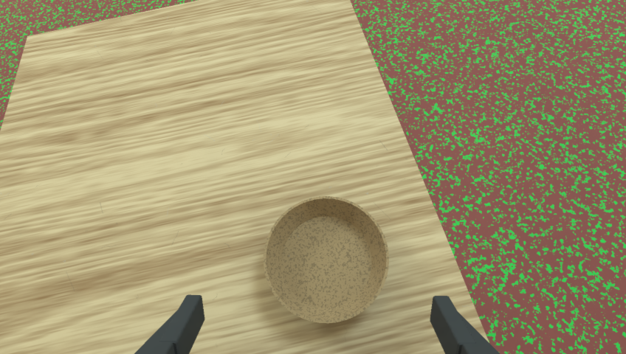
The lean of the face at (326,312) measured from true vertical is 28 deg.
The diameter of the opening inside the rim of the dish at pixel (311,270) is 5.8 cm.
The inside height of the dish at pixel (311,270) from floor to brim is 1.2 cm.
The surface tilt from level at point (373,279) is 62 deg.
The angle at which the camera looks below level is 64 deg.
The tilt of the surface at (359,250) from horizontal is 0 deg.
